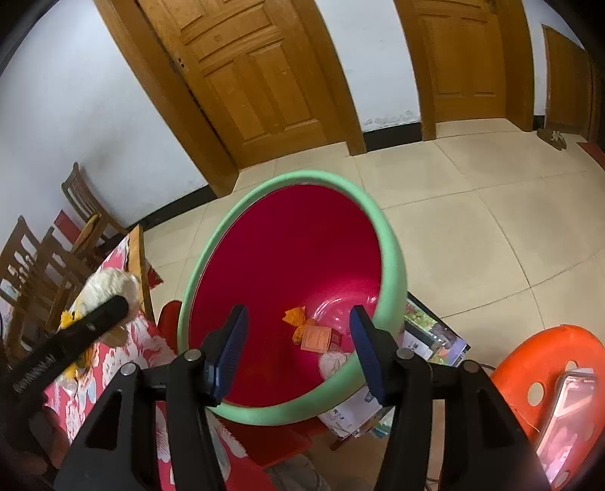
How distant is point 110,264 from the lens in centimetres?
34.0

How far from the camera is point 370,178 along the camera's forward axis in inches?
41.66

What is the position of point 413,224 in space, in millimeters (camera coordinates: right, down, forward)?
(440, -100, 822)

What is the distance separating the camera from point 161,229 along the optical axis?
62.80 inches

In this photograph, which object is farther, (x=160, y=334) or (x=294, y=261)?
(x=294, y=261)

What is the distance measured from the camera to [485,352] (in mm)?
465

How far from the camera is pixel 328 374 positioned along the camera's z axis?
0.320 meters

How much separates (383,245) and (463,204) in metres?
0.898

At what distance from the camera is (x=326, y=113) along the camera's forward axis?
122.3cm

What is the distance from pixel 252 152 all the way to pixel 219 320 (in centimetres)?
142.7

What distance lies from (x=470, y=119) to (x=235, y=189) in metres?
1.711

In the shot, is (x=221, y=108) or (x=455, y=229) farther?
(x=221, y=108)

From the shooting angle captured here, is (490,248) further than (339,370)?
Yes

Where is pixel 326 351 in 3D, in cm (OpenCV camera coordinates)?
(4.3, 16.2, 34.9)

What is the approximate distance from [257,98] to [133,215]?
4.451 ft

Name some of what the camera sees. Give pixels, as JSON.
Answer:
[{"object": "phone", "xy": [567, 416]}, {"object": "orange stool", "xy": [545, 363]}]

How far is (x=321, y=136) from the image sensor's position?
134.8 centimetres

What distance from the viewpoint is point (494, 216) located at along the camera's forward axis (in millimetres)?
686
